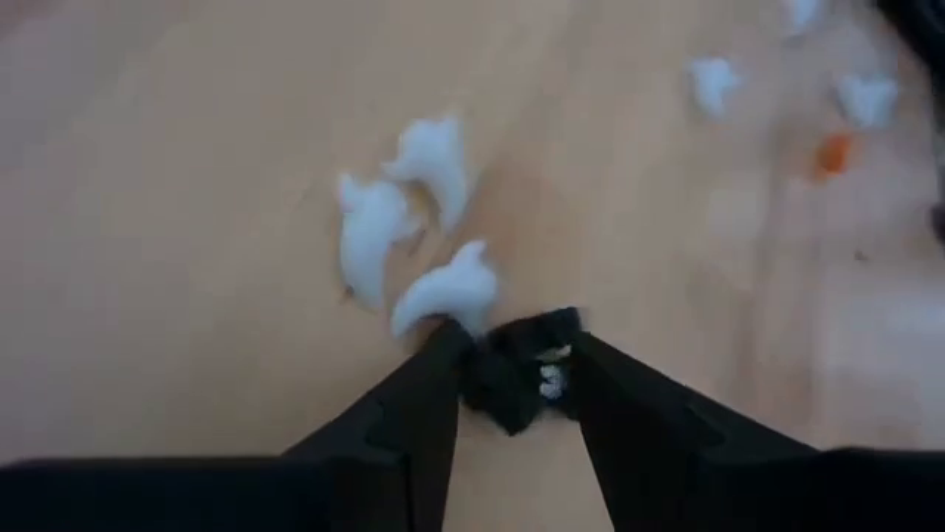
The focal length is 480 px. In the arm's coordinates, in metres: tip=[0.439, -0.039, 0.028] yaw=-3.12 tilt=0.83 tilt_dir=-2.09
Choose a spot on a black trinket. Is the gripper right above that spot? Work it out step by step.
Black trinket: at (520, 374)
Going straight down, the gripper lands at: (478, 364)
Offset right in the picture ≈ 0.012 m
Offset up in the picture ≈ -0.002 m
Picture right, in the arm's axes = (cos(yaw), sin(yaw)) = (cos(-3.12), sin(-3.12)) = (-1.000, -0.022)
Picture up, in the arm's axes = (-sin(yaw), cos(yaw)) = (0.022, -1.000)
Move = offset right × picture right + offset up × picture up = 0.012 × (-1.000, -0.022) + (-0.002) × (0.022, -1.000) = (-0.012, 0.002) m
Goal = tip + move = (0.439, -0.039) + (-0.012, 0.002) = (0.427, -0.037) m
Length of the move = √((-0.012)² + 0.002²) = 0.012 m
Lined up (within 0.02 m)? 0.012 < 0.02, so yes
